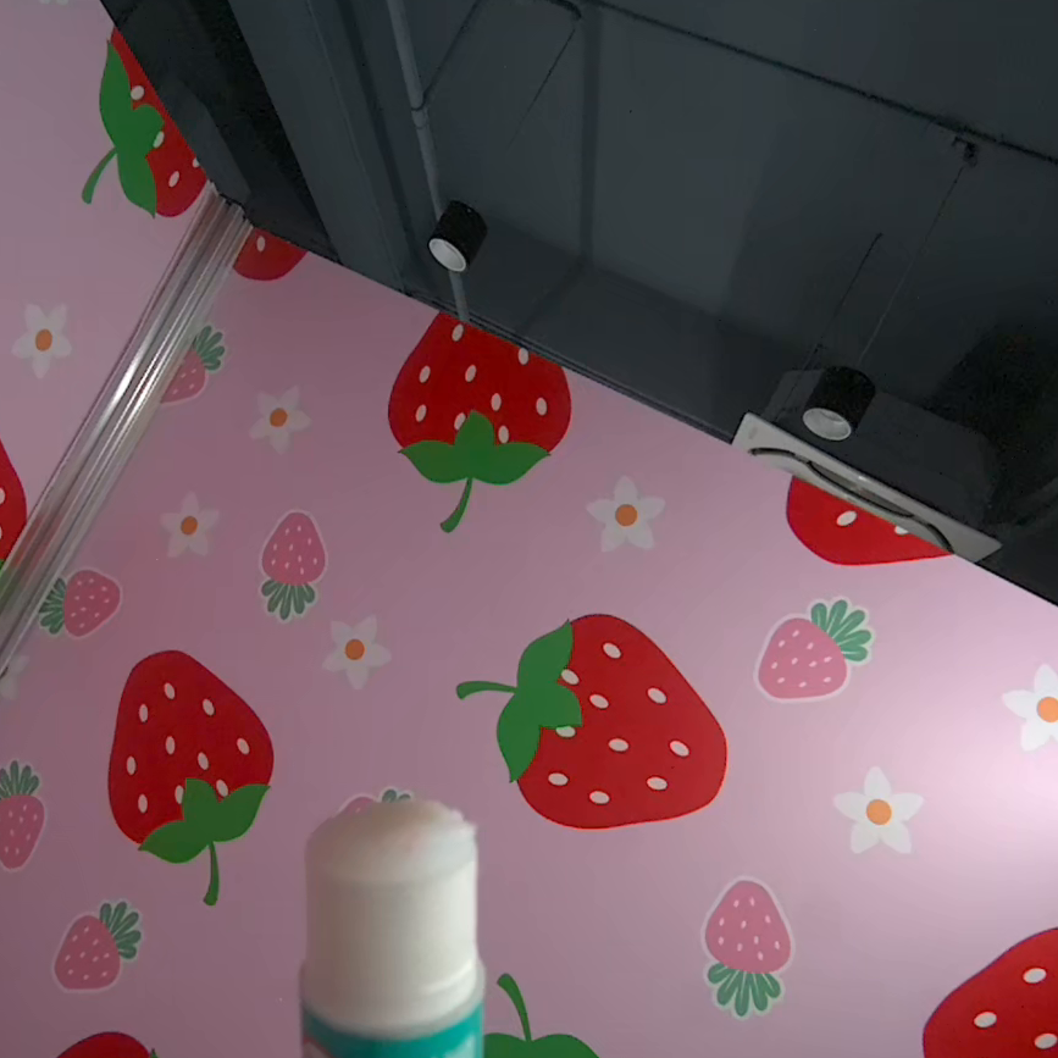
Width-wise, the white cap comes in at 1.5 cm.
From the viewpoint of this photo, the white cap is 7.0 cm away.
